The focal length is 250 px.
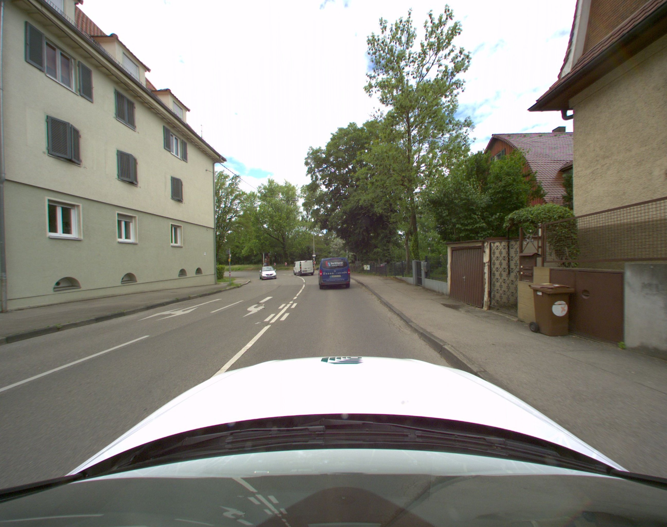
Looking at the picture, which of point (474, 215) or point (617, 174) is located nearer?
point (617, 174)

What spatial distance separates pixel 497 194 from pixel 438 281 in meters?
3.90

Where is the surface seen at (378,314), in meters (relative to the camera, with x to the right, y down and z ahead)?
(1.19, 1.52, 7.38)

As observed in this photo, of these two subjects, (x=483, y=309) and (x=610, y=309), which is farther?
(x=483, y=309)

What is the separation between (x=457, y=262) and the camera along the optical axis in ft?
29.7

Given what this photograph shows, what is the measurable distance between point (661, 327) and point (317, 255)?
52.1m

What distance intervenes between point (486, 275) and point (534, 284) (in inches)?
105

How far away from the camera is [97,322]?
7.57 meters

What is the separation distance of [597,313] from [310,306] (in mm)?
7250

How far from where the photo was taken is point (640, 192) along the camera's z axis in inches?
181

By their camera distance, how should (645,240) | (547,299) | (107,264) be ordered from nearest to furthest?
(645,240), (547,299), (107,264)

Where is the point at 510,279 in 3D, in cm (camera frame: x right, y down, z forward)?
(489, 49, 707)

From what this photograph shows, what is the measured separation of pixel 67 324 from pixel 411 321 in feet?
30.1

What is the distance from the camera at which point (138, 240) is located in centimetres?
1342

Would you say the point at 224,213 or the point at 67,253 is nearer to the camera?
the point at 67,253

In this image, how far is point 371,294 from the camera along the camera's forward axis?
11.4 meters

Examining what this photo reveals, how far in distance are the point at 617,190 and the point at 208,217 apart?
2274cm

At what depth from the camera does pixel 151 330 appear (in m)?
6.39

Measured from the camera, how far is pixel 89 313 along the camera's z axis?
8.18 meters

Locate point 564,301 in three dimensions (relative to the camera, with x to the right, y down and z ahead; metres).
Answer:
(4.12, 0.72, 4.55)

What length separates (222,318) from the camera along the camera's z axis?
756cm

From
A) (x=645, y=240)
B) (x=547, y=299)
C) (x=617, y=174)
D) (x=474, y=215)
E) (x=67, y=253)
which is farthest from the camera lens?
(x=67, y=253)

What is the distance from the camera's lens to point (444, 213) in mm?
9197
